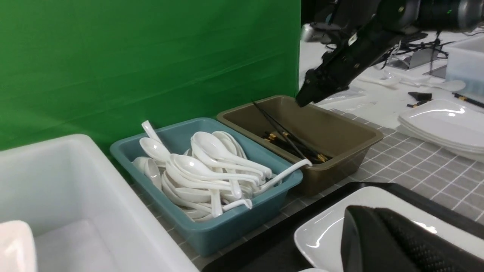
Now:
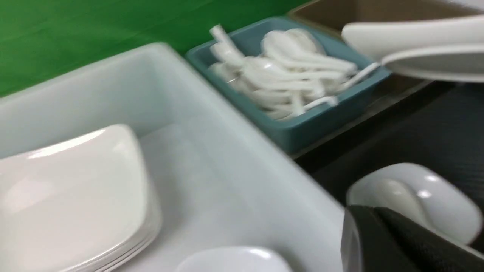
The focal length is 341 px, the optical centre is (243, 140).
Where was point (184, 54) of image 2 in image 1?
[109, 146]
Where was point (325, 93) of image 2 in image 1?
[242, 195]
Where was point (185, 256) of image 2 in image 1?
out of view
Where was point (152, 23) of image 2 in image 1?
[78, 115]
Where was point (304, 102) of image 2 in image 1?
[223, 203]
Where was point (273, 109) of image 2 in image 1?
[192, 208]
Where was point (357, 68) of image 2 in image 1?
[272, 173]
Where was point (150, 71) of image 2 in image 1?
[67, 162]
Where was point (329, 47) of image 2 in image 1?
[249, 151]
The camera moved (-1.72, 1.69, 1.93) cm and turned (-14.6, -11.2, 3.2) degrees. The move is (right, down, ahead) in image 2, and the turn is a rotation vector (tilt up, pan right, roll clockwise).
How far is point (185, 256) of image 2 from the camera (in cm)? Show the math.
Same point in image 1: out of view, so can't triangulate
Depth ≈ 44.4 cm
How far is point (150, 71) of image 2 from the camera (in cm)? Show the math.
Same point in image 1: (67, 162)
Lens distortion: small
Without the rotation = (67, 162) rotated by (14.6, 11.2, -3.2) degrees = (142, 83)
Disparity in y = 83 - 71 = 12 px
Pixels from centre = 83 - 140 = -57 px
Depth = (focal length * move down - pixels from centre * move ahead) / disparity = (341 * 1.69 - (-57) * 1.93) / 12 = (576.29 - (-110.01)) / 12 = 686.3 / 12 = 57.2 cm
